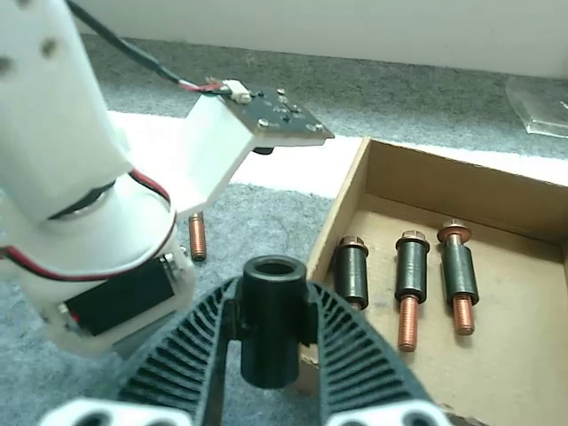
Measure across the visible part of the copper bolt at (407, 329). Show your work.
Physical span ≈ 3.0 cm
Edge pixels: (407, 351), (409, 296)
Span in pixels = sqrt((409 - 407)^2 + (351 - 296)^2) = 55 px
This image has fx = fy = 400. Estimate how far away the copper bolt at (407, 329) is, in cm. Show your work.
Depth = focal length * physical span / span in pixels = 400 * 3.0 / 55 = 21.8 cm
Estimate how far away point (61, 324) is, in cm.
12.5
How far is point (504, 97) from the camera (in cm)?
39.1
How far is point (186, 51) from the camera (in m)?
0.43
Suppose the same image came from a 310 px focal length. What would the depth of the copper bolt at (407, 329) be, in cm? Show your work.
Depth = focal length * physical span / span in pixels = 310 * 3.0 / 55 = 16.9 cm
